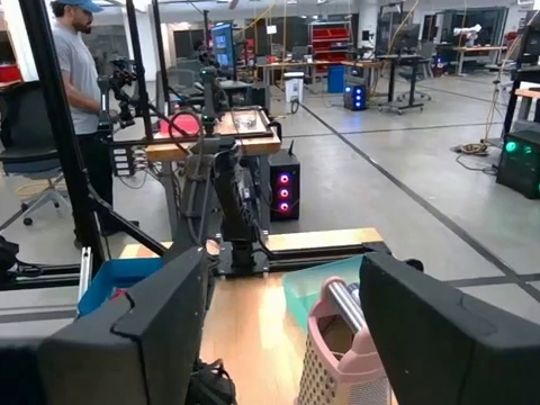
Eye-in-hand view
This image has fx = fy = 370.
In the wrist view, how should the gripper be shifted to sit in line with the pink-framed metal grater at (x=344, y=380)? Give it in centimetres. Number only. Positive means left and up. -9.5, -28.1
How far must you still advance to be level with the pink-framed metal grater at (x=344, y=380)? Give it in centimetres. Number only. 21.8
